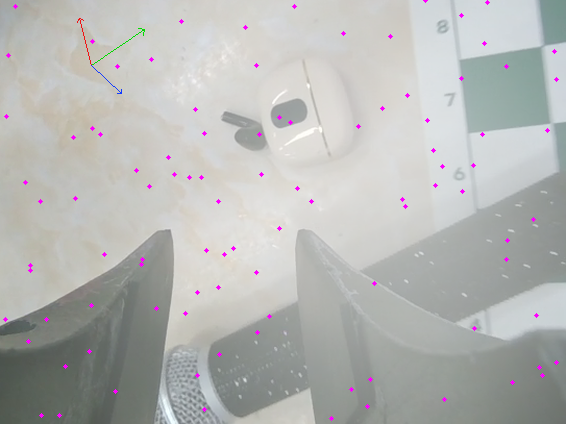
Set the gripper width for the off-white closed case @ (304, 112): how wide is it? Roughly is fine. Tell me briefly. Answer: Around 4 cm across.
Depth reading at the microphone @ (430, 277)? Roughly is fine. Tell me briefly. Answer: Depth: 19 cm.
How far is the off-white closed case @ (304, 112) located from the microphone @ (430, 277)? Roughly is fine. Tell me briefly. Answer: Around 10 cm, point to point.
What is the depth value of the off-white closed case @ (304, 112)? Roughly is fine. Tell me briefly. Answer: About 22 cm from the camera.
